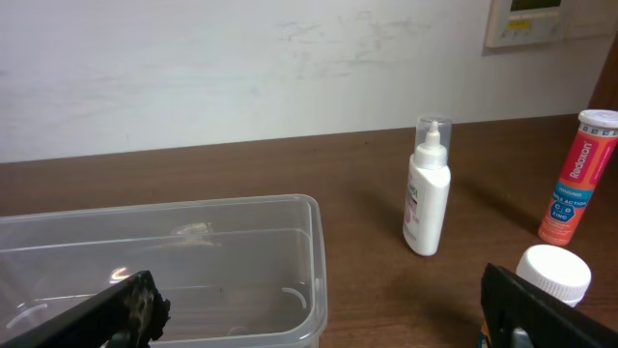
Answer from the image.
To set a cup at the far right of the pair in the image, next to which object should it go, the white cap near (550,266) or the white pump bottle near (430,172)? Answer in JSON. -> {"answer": "the white cap"}
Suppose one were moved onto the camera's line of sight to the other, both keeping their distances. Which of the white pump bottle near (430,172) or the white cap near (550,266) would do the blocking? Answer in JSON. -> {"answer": "the white cap"}
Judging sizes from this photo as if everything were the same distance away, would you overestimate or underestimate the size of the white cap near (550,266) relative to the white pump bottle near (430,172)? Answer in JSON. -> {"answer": "overestimate"}
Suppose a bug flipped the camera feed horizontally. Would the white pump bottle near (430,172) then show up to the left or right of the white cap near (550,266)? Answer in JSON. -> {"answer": "right"}
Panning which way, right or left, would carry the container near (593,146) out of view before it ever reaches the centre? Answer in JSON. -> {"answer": "left"}
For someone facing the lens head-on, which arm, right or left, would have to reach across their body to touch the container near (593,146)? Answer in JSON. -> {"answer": "right"}
